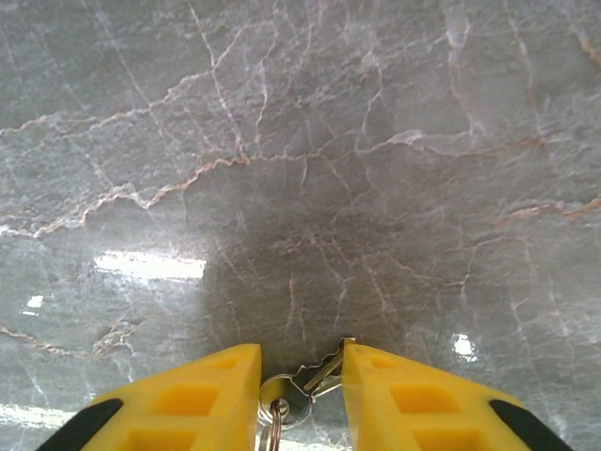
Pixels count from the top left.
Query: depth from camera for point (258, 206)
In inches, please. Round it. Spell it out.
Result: three inches
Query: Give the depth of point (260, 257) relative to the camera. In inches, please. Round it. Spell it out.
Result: three inches
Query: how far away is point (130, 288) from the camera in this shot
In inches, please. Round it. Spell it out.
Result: four inches
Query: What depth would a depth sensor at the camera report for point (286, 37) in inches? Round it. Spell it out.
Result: three inches
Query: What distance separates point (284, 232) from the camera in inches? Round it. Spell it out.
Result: three inches
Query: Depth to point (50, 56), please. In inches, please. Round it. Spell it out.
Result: three inches
